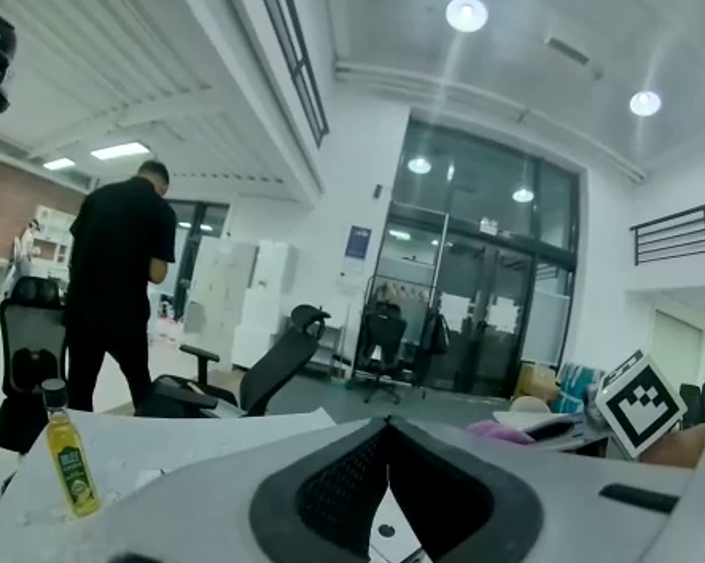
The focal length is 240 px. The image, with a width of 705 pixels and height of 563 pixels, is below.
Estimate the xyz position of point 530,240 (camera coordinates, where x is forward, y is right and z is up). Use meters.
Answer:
(3.364, 2.925, 0.727)

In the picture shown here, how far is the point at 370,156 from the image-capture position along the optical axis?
139.50 inches

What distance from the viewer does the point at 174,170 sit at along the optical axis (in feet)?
11.751

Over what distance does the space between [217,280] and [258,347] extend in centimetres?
108.4

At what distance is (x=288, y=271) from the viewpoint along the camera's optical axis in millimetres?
3256

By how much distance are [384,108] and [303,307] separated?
3.877 m

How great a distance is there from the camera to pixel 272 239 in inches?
137.99

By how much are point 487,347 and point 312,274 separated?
2.888 meters

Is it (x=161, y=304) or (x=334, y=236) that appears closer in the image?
(x=334, y=236)

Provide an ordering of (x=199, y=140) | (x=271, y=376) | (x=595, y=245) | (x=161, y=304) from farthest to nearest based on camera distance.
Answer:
(x=161, y=304)
(x=595, y=245)
(x=199, y=140)
(x=271, y=376)

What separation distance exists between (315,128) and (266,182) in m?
1.086

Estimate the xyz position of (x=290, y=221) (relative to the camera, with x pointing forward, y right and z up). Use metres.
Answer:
(3.515, -0.918, 0.882)

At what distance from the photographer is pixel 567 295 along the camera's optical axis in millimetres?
3280

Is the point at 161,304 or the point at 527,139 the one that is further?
the point at 161,304

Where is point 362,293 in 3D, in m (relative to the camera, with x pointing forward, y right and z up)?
(3.301, 0.130, -0.163)

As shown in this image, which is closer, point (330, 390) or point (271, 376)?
point (271, 376)

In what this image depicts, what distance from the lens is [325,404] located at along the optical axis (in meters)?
2.317

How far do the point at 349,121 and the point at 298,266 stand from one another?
251.8cm

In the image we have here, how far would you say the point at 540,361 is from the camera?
3.193m

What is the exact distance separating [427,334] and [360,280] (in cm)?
121.6

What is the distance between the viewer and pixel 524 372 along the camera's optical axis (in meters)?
3.002

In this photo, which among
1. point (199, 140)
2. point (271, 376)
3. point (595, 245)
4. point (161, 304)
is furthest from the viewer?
point (161, 304)

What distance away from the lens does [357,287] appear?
130.66 inches
